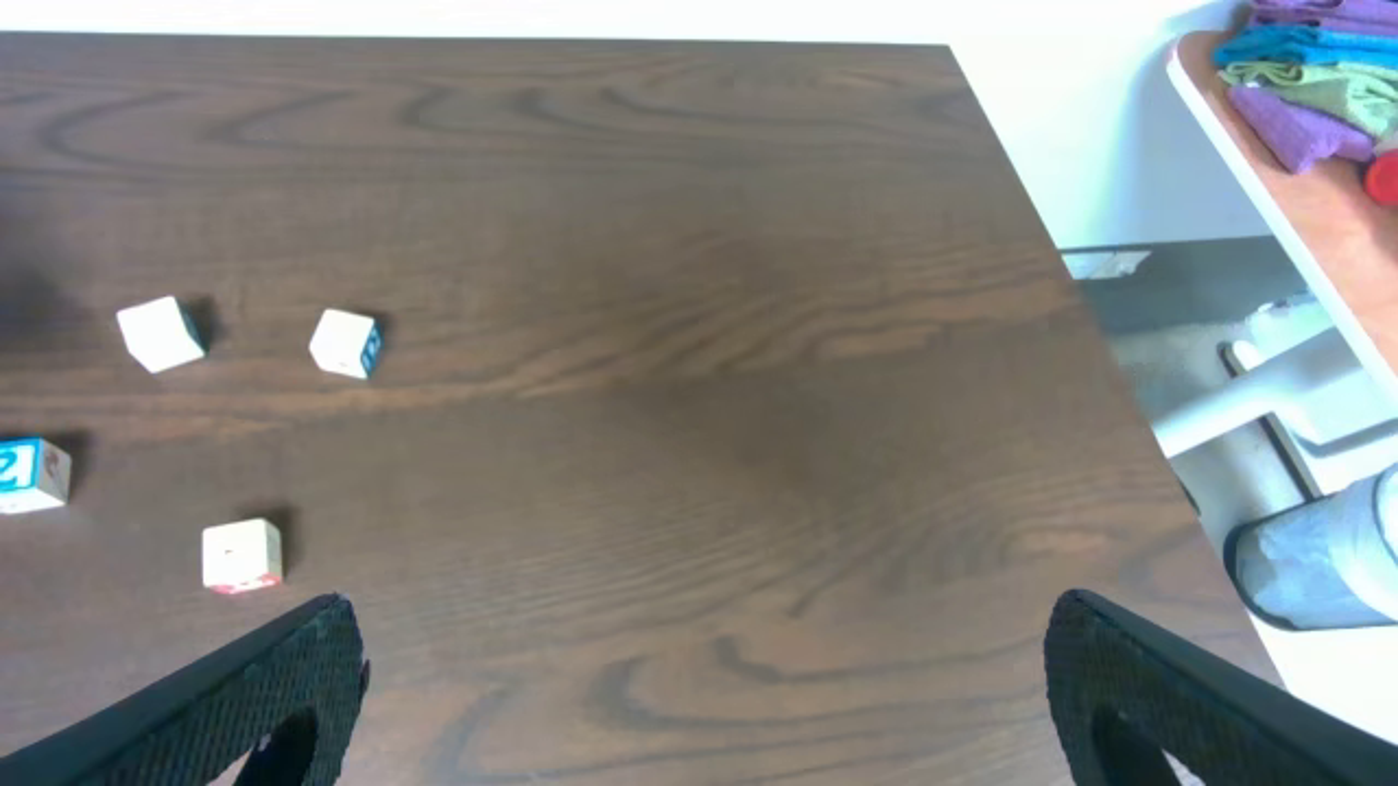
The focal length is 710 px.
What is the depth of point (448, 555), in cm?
42.7
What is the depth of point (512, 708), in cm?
39.9
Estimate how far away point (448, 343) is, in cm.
48.6
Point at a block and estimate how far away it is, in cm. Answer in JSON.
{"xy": [162, 341], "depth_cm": 41.9}
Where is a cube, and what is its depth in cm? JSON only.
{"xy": [346, 341], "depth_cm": 44.1}
